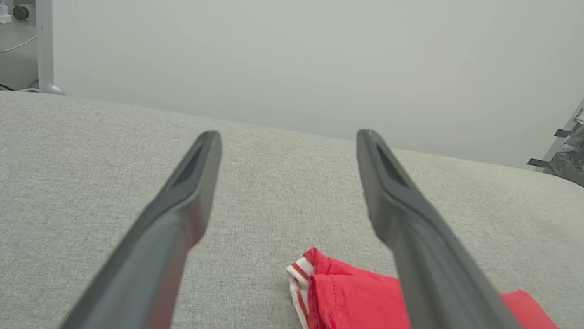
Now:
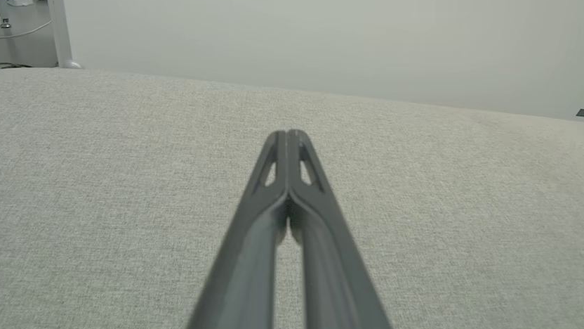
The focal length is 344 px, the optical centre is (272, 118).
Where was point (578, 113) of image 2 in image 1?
[529, 162]
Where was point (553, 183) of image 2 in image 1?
[498, 224]
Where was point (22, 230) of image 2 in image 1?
[12, 248]
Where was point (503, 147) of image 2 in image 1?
[456, 190]
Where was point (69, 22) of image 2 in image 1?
[56, 48]
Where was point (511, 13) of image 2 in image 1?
[467, 69]
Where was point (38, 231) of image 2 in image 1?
[27, 250]
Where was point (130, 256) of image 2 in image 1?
hidden
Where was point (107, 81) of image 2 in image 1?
[94, 109]
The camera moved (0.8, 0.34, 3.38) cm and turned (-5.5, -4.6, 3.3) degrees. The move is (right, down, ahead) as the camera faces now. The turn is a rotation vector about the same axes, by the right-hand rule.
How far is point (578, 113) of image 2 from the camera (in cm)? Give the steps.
Same point in image 1: (529, 162)
Lens distortion: too large to triangulate
Depth: about 78.9 cm
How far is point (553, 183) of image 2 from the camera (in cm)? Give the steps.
Same point in image 1: (498, 224)
Lens distortion: too large to triangulate
Depth: about 35.8 cm
